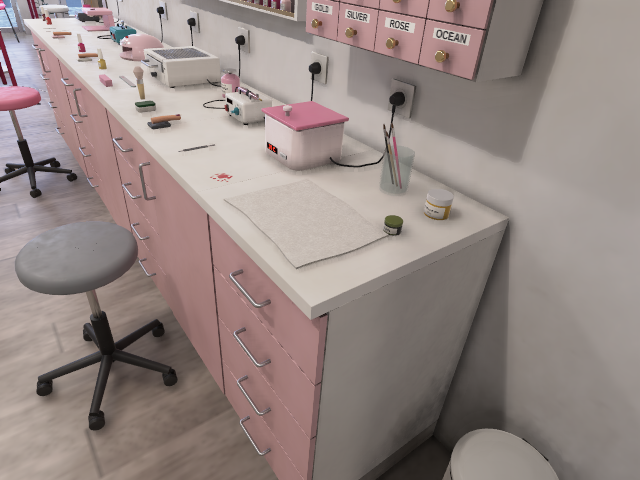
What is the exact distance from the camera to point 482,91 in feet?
3.148

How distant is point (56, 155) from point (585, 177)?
3364mm

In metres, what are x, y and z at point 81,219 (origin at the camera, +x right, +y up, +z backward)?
(-1.348, 0.116, -2.446)

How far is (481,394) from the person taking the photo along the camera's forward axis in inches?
48.43

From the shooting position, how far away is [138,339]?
1.740 metres

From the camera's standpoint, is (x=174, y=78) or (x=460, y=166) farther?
(x=174, y=78)

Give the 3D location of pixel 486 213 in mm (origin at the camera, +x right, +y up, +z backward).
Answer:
(386, 61, -1003)

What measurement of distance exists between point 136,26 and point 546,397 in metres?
2.980

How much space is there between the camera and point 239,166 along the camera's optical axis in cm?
113.3

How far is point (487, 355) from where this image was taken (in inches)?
46.06

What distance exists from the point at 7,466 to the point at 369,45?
5.139ft

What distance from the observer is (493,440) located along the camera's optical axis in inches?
41.36

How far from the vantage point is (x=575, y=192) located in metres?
0.861

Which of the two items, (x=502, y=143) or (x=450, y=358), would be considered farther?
(x=450, y=358)

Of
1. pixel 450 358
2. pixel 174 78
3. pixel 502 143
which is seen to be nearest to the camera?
pixel 502 143

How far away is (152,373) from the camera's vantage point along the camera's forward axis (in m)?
1.608

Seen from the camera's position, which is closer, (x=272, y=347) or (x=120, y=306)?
(x=272, y=347)

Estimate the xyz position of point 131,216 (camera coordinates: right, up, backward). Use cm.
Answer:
(-81.3, 10.1, -186.6)

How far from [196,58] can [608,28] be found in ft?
4.671

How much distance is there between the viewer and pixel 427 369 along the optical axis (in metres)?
1.146

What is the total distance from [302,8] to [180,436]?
140.1 centimetres

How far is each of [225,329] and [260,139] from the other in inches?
22.31

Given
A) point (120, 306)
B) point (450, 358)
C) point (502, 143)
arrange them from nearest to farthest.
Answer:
1. point (502, 143)
2. point (450, 358)
3. point (120, 306)
